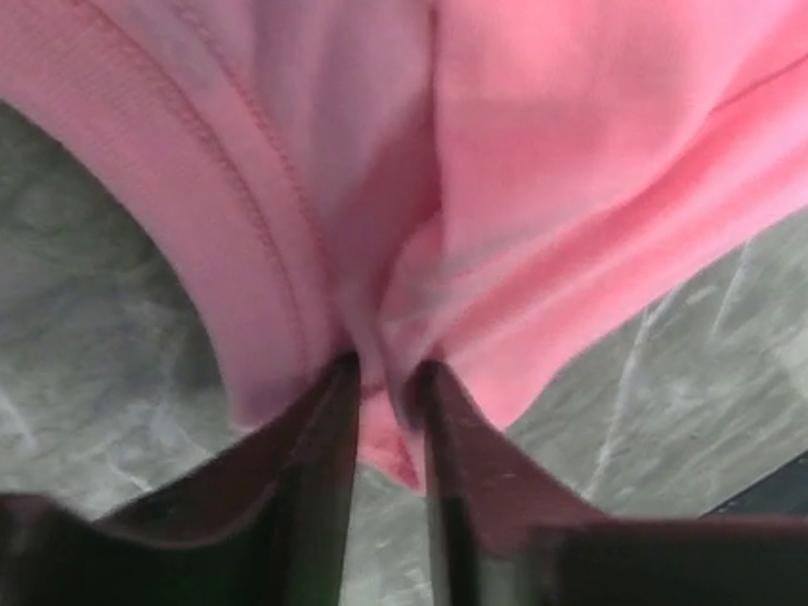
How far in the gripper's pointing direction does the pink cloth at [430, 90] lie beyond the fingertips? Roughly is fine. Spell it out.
One centimetre
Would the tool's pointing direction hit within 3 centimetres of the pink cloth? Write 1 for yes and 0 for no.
0
